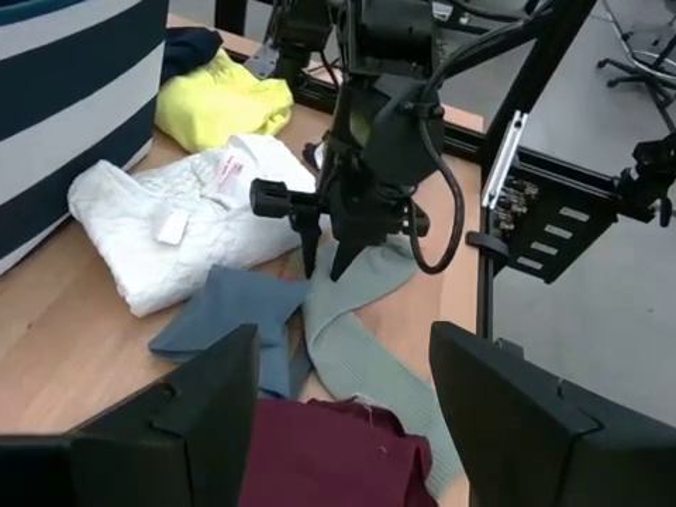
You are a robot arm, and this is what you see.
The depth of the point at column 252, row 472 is 30.9 centimeters.
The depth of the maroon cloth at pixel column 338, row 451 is 33.4 centimeters.
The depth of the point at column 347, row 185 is 40.9 centimeters.
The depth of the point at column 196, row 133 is 60.2 centimeters.
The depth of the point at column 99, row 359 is 39.1 centimeters.
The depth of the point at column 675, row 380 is 190.7 centimeters.
